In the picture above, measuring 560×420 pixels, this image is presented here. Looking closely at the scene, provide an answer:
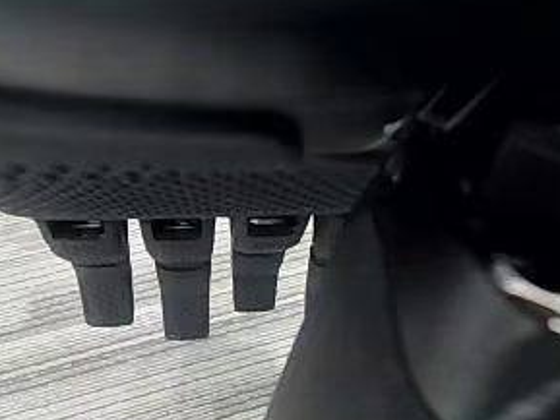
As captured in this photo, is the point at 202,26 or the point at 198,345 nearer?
the point at 202,26

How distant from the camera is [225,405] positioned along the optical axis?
1.652 feet

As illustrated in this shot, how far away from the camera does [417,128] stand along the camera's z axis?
69mm

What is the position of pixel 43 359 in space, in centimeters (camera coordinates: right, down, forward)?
(-20.7, 13.0, 49.0)

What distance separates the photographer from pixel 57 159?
69 millimetres

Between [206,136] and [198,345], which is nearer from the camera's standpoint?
[206,136]

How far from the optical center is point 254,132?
66 mm

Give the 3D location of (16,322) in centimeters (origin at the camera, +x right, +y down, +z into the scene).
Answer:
(-23.2, 9.9, 49.4)

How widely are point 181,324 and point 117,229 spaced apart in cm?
6.8

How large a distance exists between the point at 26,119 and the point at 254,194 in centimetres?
3.5

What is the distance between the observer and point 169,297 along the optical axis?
17.1 centimetres

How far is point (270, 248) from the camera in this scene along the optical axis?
0.453 ft

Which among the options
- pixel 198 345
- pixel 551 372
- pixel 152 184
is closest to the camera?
pixel 551 372

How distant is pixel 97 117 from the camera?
2.41 inches

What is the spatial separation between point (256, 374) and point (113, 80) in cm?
48.2

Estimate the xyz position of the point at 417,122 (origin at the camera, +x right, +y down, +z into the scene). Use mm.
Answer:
(15, -9, 68)

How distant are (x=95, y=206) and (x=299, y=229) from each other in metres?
0.05

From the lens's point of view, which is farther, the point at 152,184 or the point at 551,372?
the point at 152,184

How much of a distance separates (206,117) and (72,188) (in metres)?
0.03

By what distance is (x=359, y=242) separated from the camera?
68 mm

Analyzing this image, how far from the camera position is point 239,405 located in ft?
1.66

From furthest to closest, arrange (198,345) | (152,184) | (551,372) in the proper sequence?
1. (198,345)
2. (152,184)
3. (551,372)

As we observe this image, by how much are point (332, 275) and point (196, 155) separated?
0.071 feet
